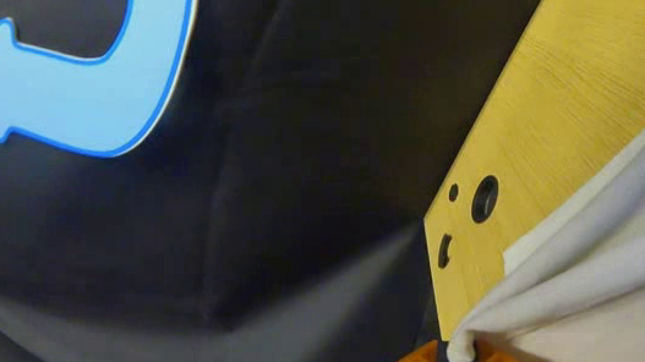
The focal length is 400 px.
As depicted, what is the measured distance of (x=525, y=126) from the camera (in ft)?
1.162

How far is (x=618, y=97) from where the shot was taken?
21.6cm

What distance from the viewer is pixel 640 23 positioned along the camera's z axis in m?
0.199

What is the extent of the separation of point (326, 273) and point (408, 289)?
0.442 ft

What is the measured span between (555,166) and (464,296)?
0.207 meters

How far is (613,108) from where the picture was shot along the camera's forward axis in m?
0.220

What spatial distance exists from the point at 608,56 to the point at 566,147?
0.315ft

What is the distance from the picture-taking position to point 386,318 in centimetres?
58.9

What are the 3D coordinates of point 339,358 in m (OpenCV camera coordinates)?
(0.007, 0.318, 0.569)

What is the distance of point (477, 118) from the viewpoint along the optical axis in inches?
19.49

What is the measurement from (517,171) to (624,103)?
0.152 m

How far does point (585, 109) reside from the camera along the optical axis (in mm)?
256

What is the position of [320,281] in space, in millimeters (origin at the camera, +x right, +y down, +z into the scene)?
(-11, 180, 609)

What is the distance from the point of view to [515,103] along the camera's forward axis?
1.270 feet

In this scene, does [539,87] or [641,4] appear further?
[539,87]

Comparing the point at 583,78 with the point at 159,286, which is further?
the point at 159,286

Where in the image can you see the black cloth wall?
(311, 33)

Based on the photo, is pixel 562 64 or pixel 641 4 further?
pixel 562 64
